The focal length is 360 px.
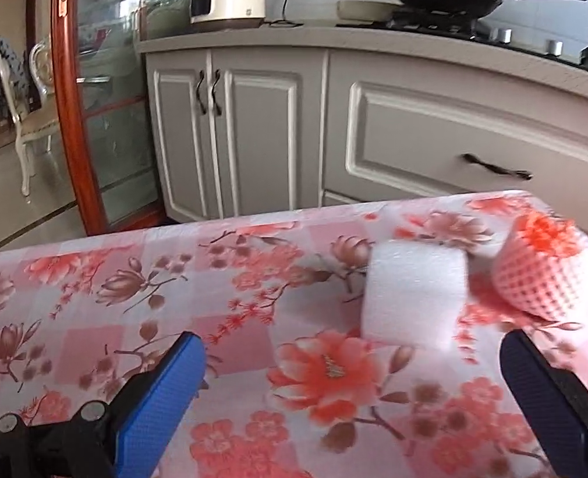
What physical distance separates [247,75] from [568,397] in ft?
2.992

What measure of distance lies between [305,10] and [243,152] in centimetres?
73.4

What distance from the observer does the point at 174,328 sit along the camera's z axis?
0.260 metres

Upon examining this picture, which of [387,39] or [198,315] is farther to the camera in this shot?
[387,39]

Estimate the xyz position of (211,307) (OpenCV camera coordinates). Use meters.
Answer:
(-0.067, 0.054, 0.280)

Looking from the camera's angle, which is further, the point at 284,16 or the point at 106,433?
the point at 284,16

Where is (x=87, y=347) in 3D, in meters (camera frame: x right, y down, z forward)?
(-0.167, 0.083, 0.241)

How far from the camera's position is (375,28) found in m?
0.607

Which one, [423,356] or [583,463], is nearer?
[583,463]

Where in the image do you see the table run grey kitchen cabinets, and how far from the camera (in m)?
(470, 142), 0.573 m

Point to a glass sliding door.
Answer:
(121, 55)

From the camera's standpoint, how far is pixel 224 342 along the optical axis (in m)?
0.249

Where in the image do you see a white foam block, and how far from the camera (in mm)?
[415,297], 215 mm

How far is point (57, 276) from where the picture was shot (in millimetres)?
313

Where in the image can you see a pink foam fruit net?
(545, 268)

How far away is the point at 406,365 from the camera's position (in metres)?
0.224

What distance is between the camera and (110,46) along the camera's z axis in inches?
44.01

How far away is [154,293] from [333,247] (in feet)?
0.563

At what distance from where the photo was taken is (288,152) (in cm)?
86.5

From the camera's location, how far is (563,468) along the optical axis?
0.178 feet

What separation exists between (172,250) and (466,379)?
285 mm
